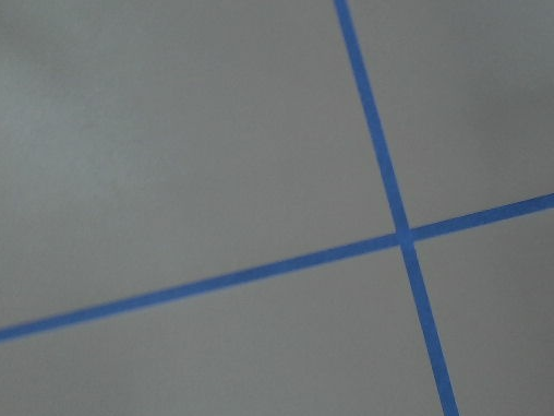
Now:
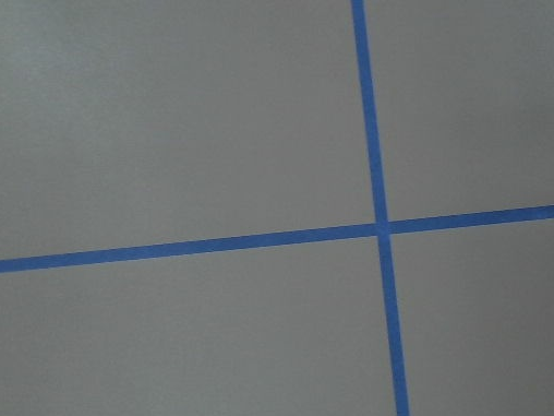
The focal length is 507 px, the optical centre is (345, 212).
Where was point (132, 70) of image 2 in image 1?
[123, 113]
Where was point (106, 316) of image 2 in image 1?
[122, 374]
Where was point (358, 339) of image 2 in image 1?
[396, 362]
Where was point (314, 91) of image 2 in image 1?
[311, 104]
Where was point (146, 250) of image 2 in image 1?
[157, 297]
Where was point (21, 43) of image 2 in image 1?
[10, 103]
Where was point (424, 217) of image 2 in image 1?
[448, 218]
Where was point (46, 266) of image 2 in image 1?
[55, 329]
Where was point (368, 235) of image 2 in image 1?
[389, 246]
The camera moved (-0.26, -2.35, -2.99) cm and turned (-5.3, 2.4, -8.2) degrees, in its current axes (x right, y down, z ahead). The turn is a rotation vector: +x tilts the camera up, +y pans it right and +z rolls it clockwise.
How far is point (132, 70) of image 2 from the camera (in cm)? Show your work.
Same point in image 1: (123, 113)
Lens distortion: small
Corrected for the turn = (123, 113) rotated by (5.3, -2.4, 8.2) degrees = (112, 27)
Disparity in y = 27 - 70 = -43 px
Pixels from centre = 27 - 212 = -185 px
Depth = (focal length × move down - pixels from centre × move ahead) / disparity = (507 × (-2.35) - (-185) × (-2.99)) / (-43) = (-1191.45 - 553.15) / (-43) = -1744.6 / (-43) = 40.6 cm
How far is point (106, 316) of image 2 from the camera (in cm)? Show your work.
Same point in image 1: (122, 374)
Lens distortion: small
Corrected for the turn = (122, 374) rotated by (5.3, -2.4, 8.2) degrees = (84, 292)
Disparity in y = 292 - 316 = -24 px
Pixels from centre = 292 - 212 = 80 px
Depth = (focal length × move down - pixels from centre × move ahead) / disparity = (507 × (-2.35) - 80 × (-2.99)) / (-24) = (-1191.45 - (-239.2)) / (-24) = -952.25 / (-24) = 39.7 cm
